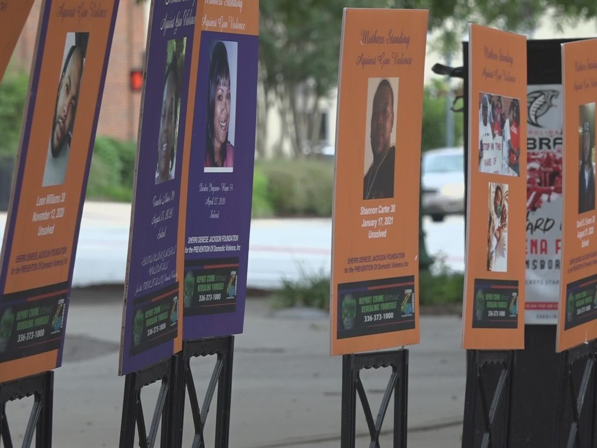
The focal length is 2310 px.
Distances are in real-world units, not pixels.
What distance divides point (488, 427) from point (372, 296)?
1004mm

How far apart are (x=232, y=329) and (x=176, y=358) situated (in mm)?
873

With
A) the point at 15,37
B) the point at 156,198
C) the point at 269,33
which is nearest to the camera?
the point at 15,37

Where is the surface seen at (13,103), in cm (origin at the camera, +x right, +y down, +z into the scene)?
(-730, -307, 5912)

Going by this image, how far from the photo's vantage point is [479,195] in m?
10.1

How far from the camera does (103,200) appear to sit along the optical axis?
204 feet

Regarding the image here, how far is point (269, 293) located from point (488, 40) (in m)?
19.5

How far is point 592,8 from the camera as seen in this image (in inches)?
1056

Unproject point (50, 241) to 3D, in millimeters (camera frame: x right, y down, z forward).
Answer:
(-832, 59, 7761)

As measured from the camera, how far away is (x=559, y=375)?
10.9m

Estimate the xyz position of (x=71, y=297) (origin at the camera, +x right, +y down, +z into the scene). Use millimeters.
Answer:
(-2802, 905, 28578)

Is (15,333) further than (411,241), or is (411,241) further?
(411,241)

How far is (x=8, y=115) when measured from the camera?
195ft

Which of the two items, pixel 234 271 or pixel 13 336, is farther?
pixel 234 271

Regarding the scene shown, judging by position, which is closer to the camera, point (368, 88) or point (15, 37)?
point (15, 37)

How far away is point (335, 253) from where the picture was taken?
9423 mm

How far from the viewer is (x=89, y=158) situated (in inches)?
323

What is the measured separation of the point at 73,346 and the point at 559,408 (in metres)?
10.7

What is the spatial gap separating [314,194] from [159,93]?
5443 cm

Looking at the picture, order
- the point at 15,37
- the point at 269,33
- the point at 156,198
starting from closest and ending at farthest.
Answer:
the point at 15,37 < the point at 156,198 < the point at 269,33

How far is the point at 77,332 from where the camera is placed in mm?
22629

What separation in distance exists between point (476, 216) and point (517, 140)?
660 mm

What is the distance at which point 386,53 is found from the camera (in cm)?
980
